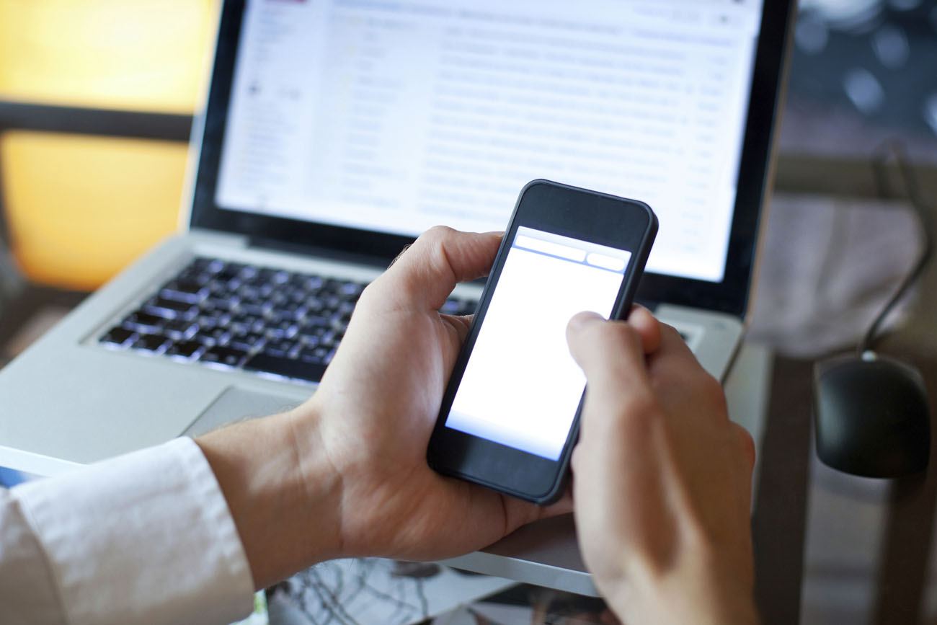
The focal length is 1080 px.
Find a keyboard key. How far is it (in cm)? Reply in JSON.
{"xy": [286, 368], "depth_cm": 50.1}
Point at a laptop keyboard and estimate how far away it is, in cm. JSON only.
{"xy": [247, 318], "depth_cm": 54.4}
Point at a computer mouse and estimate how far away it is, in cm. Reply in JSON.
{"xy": [871, 416], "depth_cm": 47.0}
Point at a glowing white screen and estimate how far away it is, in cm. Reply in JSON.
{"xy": [534, 342], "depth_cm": 42.9}
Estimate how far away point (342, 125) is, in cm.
59.1
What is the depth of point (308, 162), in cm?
59.6
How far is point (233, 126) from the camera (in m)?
0.602
